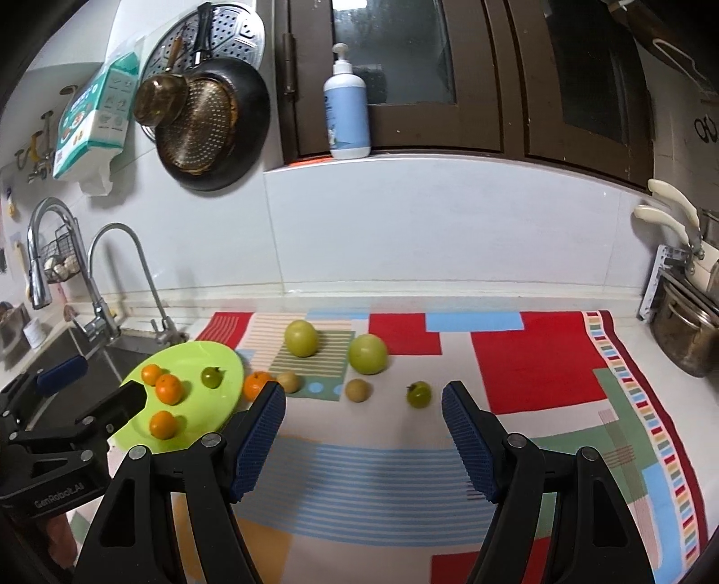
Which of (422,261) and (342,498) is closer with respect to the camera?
(342,498)

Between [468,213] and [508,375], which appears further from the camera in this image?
[468,213]

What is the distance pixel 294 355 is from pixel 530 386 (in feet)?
1.026

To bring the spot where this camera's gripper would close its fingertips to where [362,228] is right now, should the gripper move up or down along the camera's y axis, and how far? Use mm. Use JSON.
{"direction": "up", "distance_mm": 153}

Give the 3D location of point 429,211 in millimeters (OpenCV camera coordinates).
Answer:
(92, -137, 364)

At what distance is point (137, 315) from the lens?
0.523 metres

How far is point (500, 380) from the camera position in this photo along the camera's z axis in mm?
302

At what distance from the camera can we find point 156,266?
1.533 feet

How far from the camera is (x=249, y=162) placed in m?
0.339

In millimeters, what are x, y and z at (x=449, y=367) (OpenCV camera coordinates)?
(109, 74, 336)

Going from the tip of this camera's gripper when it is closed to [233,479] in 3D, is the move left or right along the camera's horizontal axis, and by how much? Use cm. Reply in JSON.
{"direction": "left", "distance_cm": 3.8}

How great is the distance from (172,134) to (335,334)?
414mm

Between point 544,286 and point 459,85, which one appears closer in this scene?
point 459,85

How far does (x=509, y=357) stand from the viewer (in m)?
0.332

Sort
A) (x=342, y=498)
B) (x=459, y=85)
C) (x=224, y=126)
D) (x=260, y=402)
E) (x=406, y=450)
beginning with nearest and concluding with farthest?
(x=260, y=402) < (x=342, y=498) < (x=406, y=450) < (x=224, y=126) < (x=459, y=85)

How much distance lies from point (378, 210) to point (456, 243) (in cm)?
12.4

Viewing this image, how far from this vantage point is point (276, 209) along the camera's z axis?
15.23 inches

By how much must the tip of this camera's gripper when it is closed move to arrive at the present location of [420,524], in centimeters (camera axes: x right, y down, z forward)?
(4.5, 13.8, 4.2)

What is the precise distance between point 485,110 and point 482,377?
0.400 m

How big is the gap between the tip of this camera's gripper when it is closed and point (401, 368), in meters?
0.221

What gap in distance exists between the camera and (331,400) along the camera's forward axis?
30.4 centimetres

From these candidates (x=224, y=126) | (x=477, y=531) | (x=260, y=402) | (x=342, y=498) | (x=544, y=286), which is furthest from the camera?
(x=544, y=286)

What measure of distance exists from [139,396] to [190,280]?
17.06 inches

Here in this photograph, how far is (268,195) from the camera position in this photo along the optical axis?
1.232 feet

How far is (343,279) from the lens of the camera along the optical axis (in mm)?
435

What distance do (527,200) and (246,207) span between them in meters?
0.426

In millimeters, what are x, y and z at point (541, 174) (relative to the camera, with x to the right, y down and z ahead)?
(258, -195, 305)
